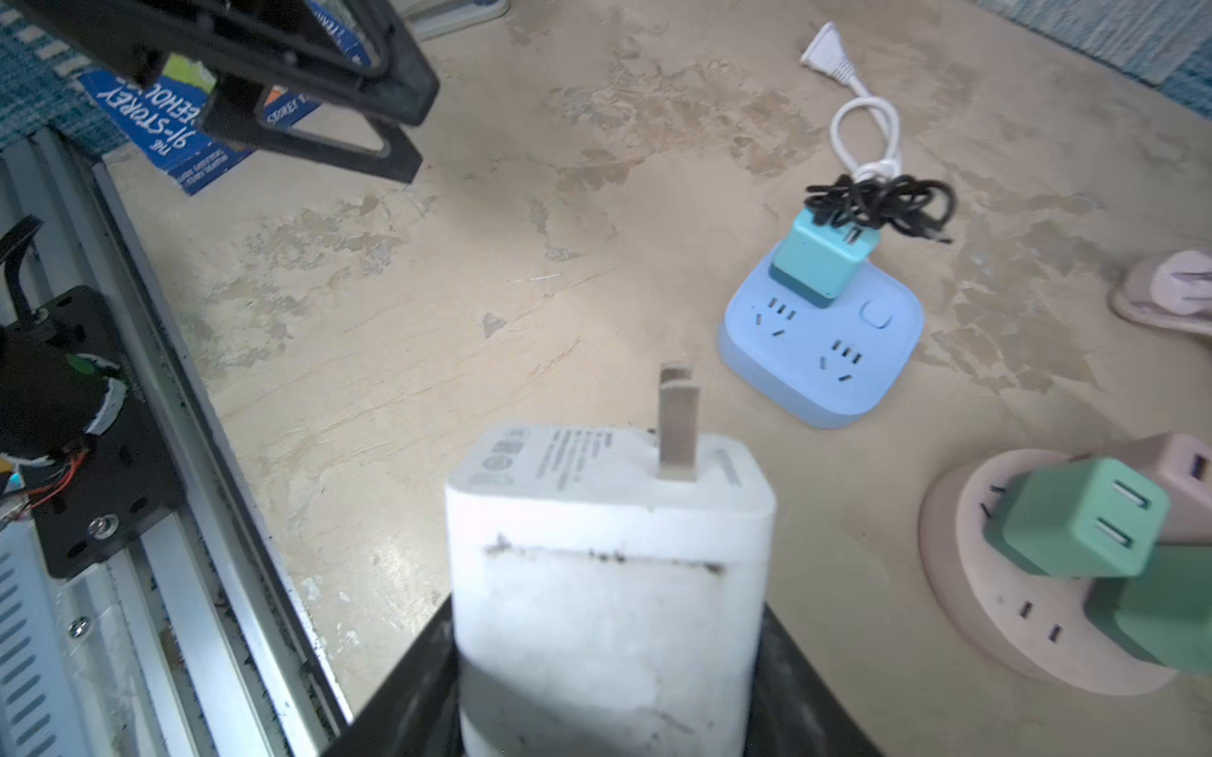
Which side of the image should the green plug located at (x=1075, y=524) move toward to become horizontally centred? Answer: Left.
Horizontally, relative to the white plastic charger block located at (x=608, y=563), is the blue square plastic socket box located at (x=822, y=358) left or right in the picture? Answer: Right.
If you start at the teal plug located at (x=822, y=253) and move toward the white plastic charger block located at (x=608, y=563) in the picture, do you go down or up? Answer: Down.
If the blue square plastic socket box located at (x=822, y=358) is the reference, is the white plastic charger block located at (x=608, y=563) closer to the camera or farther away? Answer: Closer.
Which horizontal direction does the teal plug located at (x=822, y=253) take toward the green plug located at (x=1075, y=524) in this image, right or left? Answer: Right.
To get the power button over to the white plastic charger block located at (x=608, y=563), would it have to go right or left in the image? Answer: Left.
